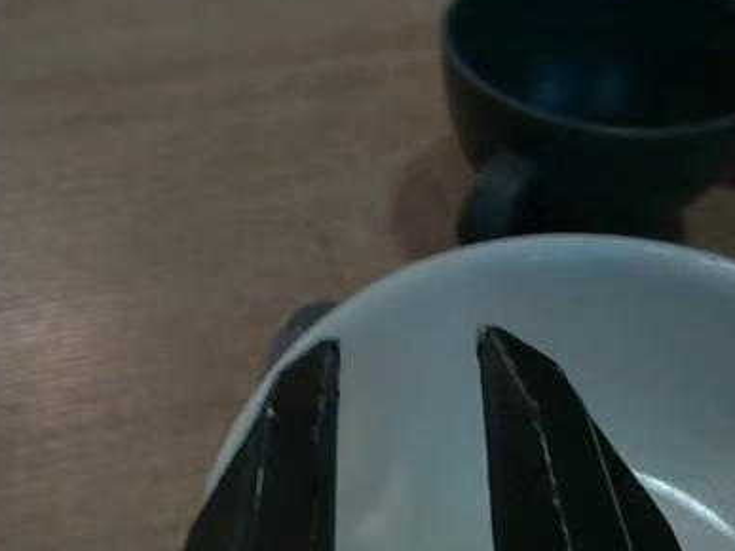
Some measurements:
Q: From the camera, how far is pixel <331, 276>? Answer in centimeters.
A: About 23 centimeters.
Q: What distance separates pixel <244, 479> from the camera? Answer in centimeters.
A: About 8 centimeters.
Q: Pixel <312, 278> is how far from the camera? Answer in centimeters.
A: About 23 centimeters.
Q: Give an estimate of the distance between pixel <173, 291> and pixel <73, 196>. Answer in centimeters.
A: About 6 centimeters.
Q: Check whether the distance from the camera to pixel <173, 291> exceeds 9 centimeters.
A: Yep.
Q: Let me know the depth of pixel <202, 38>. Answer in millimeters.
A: About 334 millimeters.
